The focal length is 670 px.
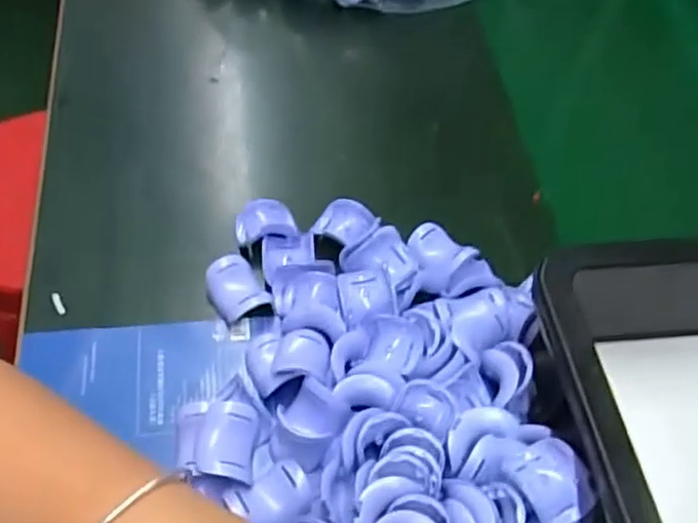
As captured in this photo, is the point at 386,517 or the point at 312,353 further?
the point at 312,353

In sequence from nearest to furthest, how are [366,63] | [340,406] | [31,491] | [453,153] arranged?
[31,491] < [340,406] < [366,63] < [453,153]

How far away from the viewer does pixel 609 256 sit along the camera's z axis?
13.06 inches

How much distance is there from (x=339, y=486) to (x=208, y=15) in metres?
0.438

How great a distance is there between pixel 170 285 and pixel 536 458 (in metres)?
0.300

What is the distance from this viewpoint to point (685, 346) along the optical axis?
1.276 ft

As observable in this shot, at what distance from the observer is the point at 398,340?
0.361m

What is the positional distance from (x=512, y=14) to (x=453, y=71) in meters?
0.061

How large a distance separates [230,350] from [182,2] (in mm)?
375

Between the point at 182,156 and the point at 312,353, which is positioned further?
the point at 182,156

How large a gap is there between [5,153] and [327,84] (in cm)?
45.7

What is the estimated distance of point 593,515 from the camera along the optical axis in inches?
11.58

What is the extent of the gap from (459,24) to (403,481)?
386 millimetres

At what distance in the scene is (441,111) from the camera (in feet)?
2.037

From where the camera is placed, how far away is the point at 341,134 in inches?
25.53

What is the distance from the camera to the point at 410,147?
65.1cm

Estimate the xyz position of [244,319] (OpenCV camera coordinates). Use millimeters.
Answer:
(-62, 35, 389)

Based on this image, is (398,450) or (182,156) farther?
(182,156)

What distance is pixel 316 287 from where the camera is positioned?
1.249 feet

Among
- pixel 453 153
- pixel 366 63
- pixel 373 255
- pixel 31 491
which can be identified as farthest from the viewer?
pixel 453 153

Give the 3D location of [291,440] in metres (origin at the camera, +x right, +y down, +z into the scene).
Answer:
(-0.030, 0.092, 0.333)

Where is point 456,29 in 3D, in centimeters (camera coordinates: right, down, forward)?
(8.3, -18.0, 55.6)

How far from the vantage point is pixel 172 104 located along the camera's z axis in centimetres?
52.1
